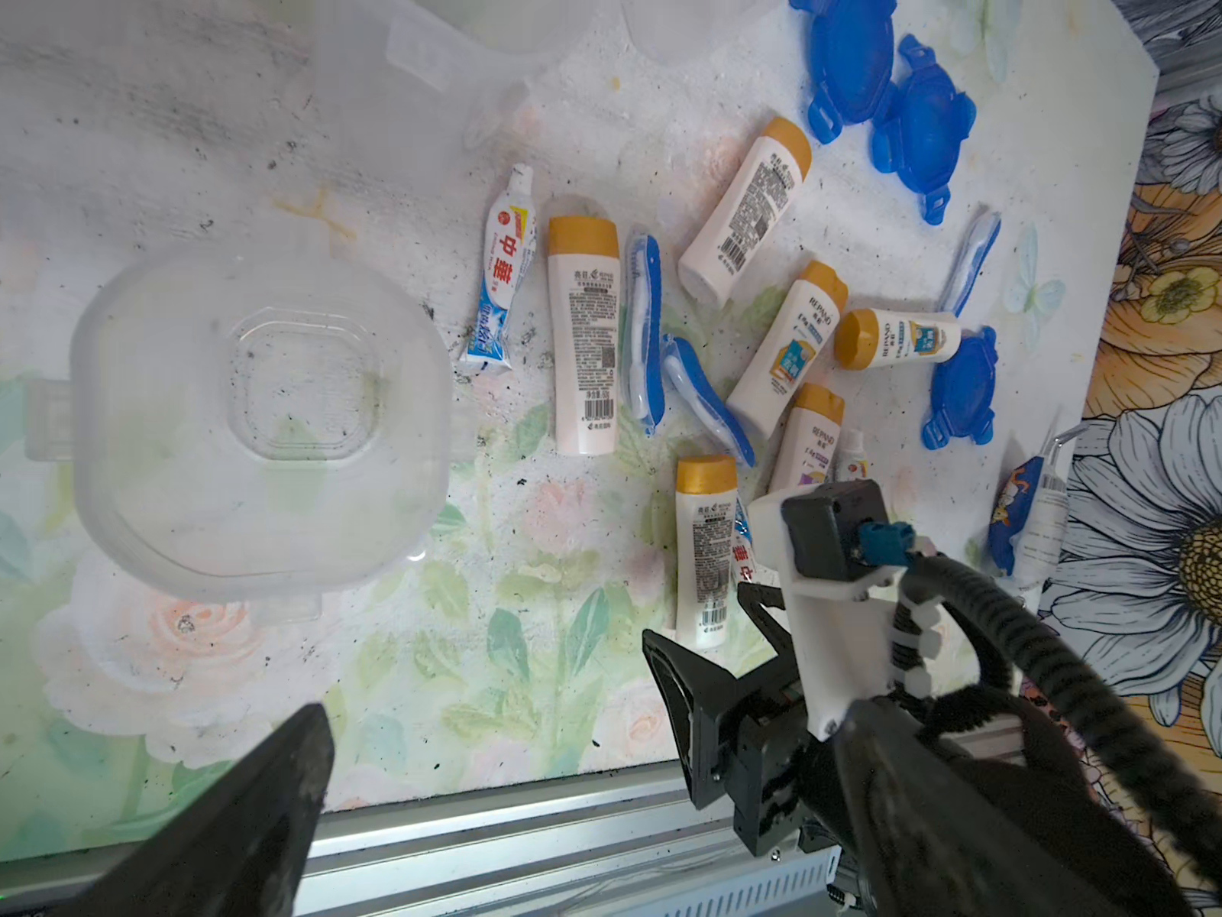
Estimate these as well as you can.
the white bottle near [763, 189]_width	1.4 inches
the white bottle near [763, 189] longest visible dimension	4.9 inches
